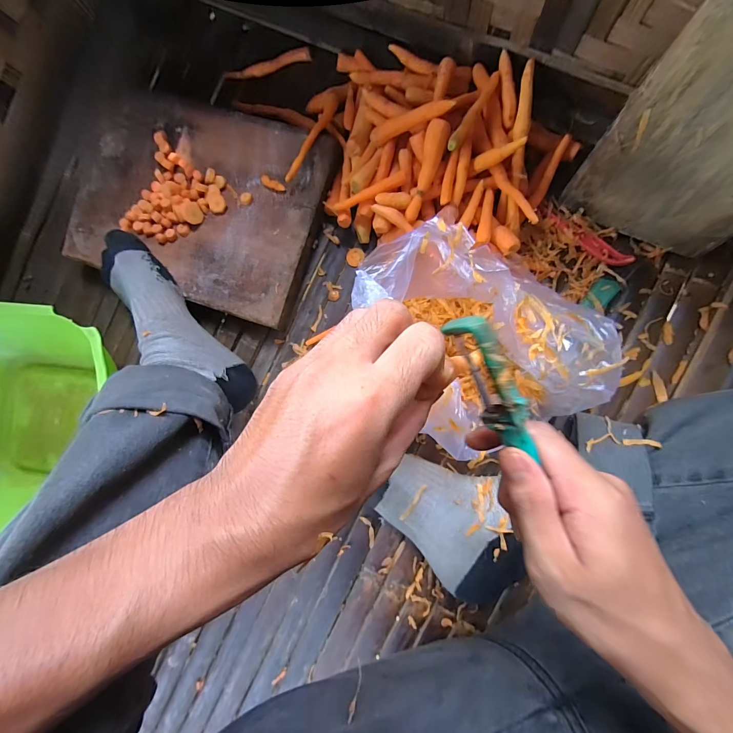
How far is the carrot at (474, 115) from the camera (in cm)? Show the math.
Opposite edges: (499, 73), (448, 150)
Physical size ≈ 9.3 cm
Size in pixels = √((499 - 448)² + (150 - 73)²) = 92 px
Focal length ≈ 340 px
Distance from the camera = focal length · physical size / size in pixels = 340 · 9.3 / 92 = 34.4 cm
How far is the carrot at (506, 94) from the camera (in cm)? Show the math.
Opposite edges: (504, 50), (511, 128)
Physical size ≈ 8.1 cm
Size in pixels = √((511 - 504)² + (128 - 50)²) = 78 px
Distance from the camera = focal length · physical size / size in pixels = 340 · 8.1 / 78 = 35.3 cm
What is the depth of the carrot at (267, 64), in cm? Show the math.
Opposite edges: (226, 79), (309, 51)
Physical size ≈ 11.1 cm
Size in pixels = √((309 - 226)² + (79 - 51)²) = 88 px
Distance from the camera = focal length · physical size / size in pixels = 340 · 11.1 / 88 = 42.9 cm
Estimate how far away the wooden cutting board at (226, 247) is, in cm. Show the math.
Opposite edges: (77, 167), (313, 240)
Physical size ≈ 30.1 cm
Size in pixels = √((313 - 77)² + (240 - 167)²) = 247 px
Distance from the camera = focal length · physical size / size in pixels = 340 · 30.1 / 247 = 41.4 cm
